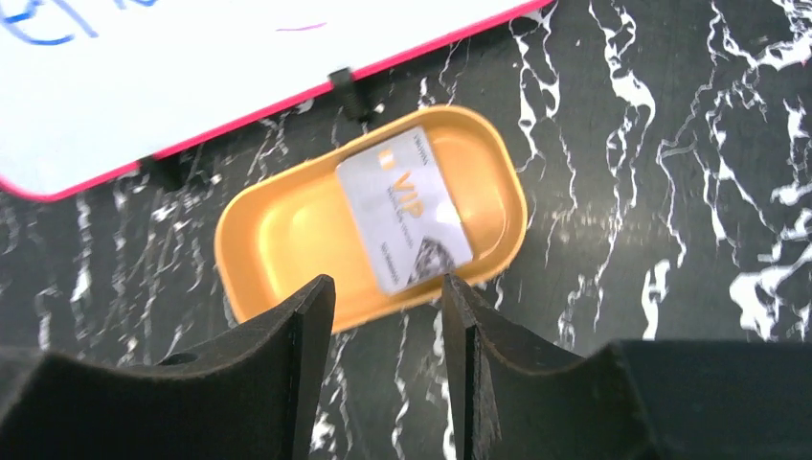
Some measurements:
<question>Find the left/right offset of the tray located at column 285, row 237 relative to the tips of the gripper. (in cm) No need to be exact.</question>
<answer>8cm left</answer>
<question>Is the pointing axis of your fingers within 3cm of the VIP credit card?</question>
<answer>No</answer>
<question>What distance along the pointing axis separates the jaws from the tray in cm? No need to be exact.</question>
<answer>11cm</answer>
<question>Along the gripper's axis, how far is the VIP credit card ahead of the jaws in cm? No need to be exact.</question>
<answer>9cm</answer>
